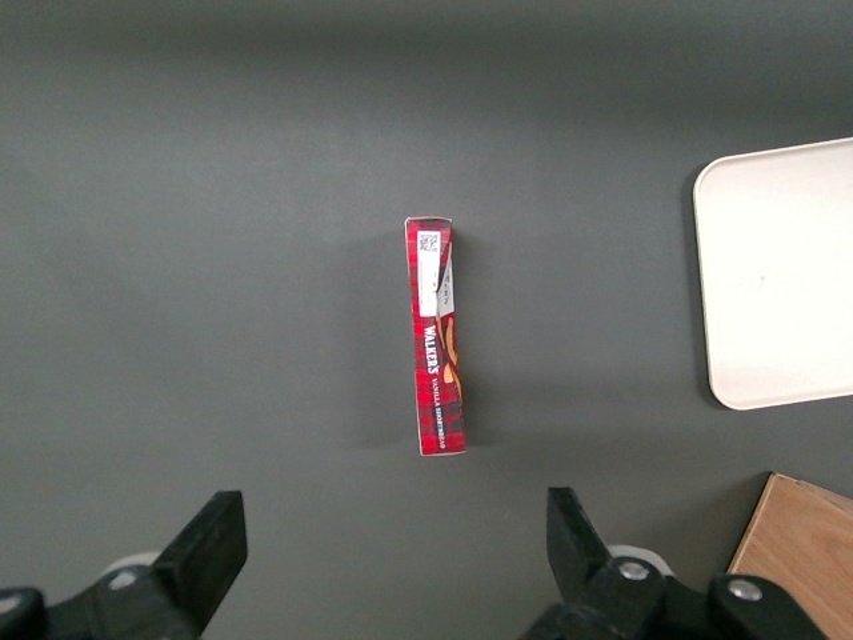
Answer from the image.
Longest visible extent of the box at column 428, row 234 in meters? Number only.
0.21

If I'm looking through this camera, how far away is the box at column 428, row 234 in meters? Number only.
0.44

